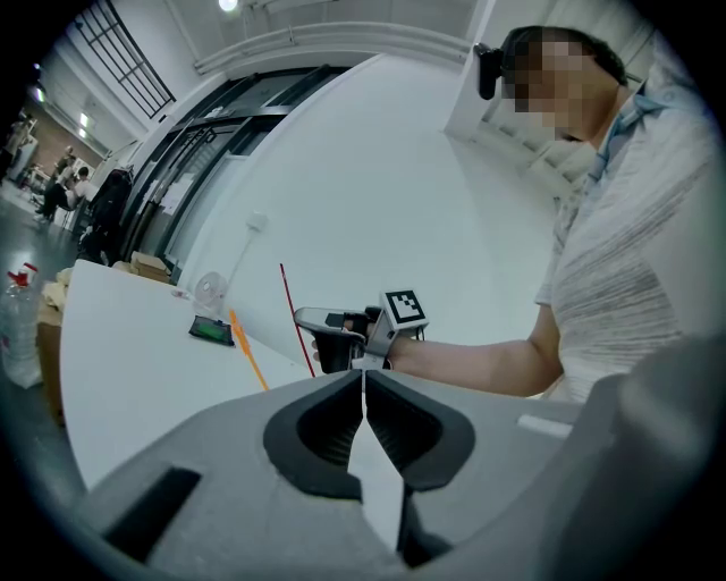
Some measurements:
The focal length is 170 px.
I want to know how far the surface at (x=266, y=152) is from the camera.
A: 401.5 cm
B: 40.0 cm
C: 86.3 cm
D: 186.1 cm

C

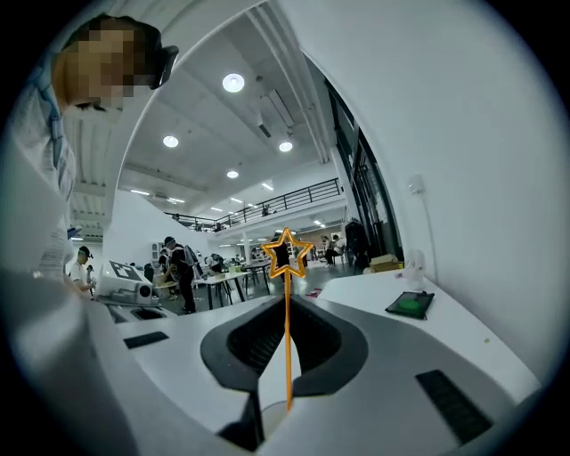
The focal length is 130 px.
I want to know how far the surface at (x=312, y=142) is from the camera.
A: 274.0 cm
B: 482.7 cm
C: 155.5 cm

B

